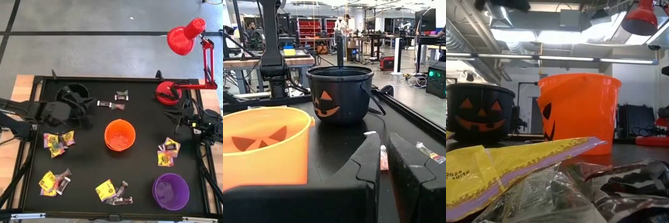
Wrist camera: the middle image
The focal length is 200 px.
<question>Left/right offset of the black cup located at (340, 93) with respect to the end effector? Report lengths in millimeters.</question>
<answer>Left by 65 millimeters</answer>
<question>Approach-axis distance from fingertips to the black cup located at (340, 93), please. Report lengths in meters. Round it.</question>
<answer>0.36 meters</answer>
